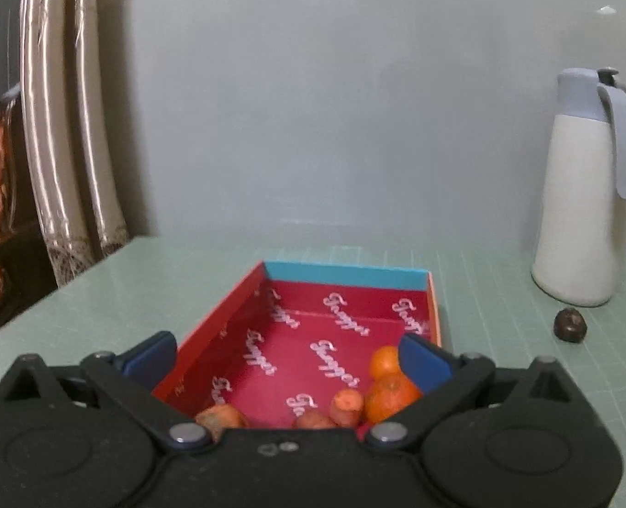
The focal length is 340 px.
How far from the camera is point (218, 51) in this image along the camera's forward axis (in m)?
0.487

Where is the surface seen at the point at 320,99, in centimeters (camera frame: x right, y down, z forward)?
(1.3, -23.6, 48.5)

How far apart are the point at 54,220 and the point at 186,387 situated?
53.9 cm

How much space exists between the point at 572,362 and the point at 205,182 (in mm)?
602

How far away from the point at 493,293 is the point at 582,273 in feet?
0.374

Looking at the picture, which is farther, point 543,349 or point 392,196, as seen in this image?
point 392,196

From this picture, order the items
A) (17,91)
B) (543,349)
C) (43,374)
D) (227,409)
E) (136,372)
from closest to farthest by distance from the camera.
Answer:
(43,374) < (136,372) < (227,409) < (543,349) < (17,91)

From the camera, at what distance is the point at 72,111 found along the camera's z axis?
0.491 m

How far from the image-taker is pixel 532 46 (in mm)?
365

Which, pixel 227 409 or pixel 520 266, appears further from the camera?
pixel 520 266

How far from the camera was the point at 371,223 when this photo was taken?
1.771ft

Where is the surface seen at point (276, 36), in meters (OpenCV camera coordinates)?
(-0.052, -0.345, 0.459)

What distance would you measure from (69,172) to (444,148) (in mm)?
649

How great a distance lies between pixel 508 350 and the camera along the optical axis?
26.6 cm

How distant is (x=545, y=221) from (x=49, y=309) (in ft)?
2.097

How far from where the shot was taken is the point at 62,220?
1.687 feet

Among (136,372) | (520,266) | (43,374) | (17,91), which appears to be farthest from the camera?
(17,91)

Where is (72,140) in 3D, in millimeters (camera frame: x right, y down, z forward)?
(-460, -221, 510)

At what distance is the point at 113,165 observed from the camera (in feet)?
2.041

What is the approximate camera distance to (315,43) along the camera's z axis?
45.2cm

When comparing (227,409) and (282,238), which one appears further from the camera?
(282,238)

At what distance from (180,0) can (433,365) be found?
67.3 cm

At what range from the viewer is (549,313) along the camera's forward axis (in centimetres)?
30.6
